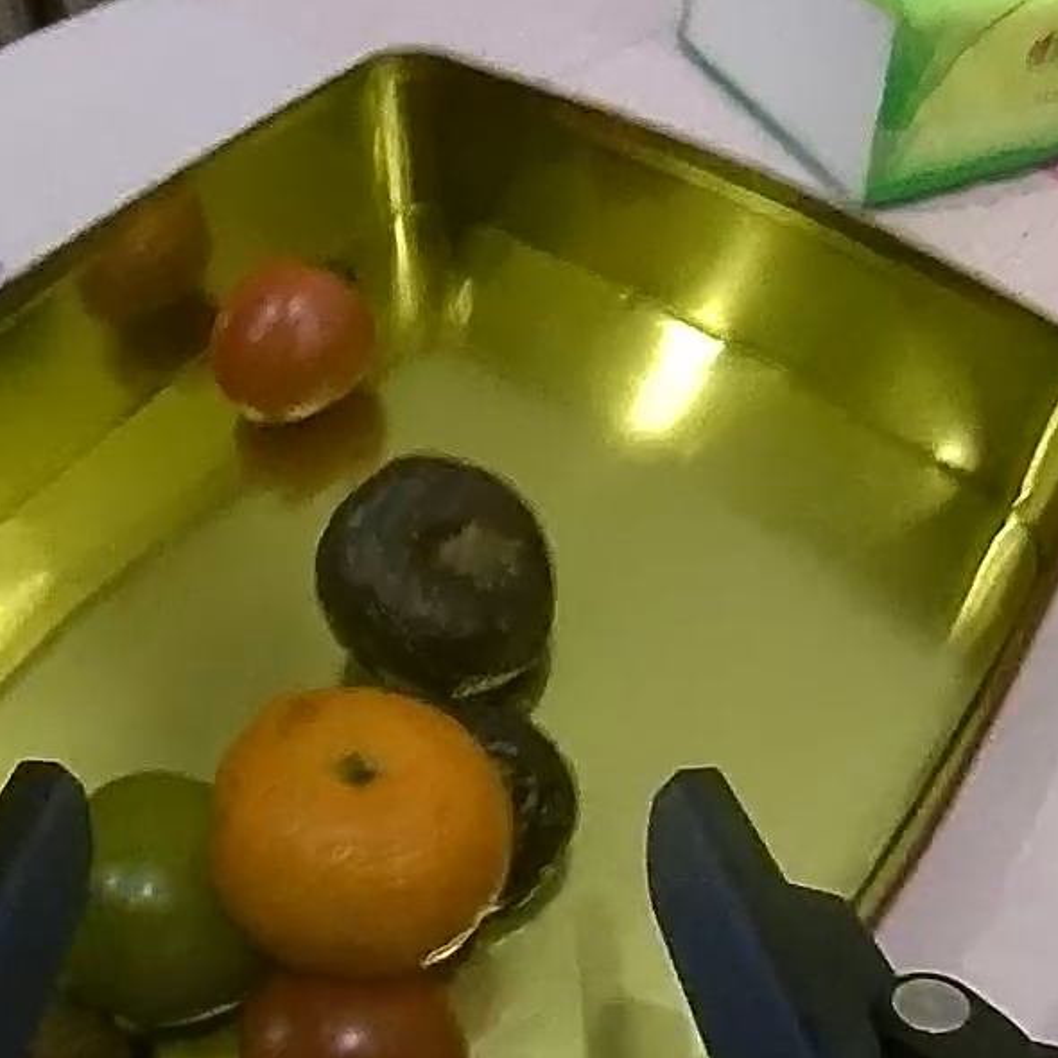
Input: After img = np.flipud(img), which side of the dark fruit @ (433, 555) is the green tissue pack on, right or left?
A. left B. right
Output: B.
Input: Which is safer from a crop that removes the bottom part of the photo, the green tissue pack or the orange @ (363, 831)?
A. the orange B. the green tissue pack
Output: B.
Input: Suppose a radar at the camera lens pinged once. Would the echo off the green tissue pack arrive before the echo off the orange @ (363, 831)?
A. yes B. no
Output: B.
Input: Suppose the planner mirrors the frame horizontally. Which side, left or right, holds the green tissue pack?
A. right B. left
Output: B.
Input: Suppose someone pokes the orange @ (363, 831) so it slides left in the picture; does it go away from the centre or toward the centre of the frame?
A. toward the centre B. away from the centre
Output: B.
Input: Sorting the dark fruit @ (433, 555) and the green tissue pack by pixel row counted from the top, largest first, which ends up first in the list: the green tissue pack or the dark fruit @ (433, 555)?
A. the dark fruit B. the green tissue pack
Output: A.
